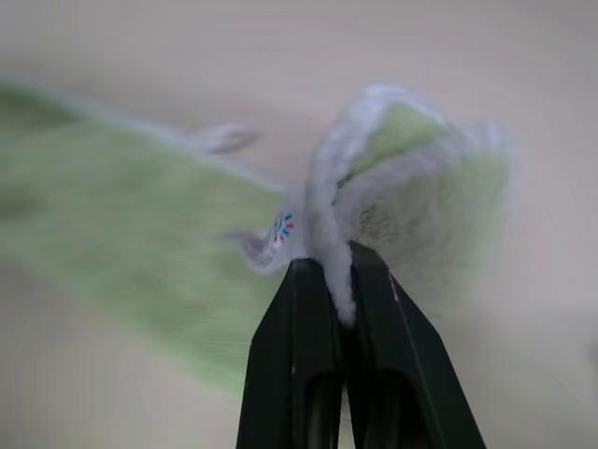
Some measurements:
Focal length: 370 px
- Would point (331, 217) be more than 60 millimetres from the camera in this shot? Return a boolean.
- True
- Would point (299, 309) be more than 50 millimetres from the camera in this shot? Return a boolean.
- True
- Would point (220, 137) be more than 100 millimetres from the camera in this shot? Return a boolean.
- True
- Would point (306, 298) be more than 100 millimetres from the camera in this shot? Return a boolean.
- False
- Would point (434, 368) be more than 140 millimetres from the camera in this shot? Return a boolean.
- False
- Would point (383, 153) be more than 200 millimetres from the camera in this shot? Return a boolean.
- False
